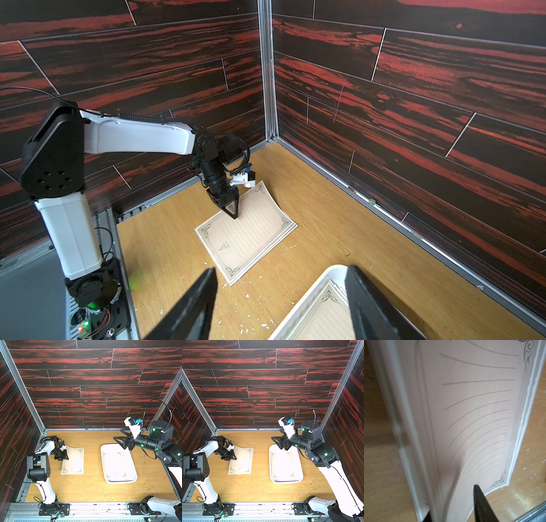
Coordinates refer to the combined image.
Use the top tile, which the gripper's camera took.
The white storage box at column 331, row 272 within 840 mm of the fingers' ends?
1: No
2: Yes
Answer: 2: Yes
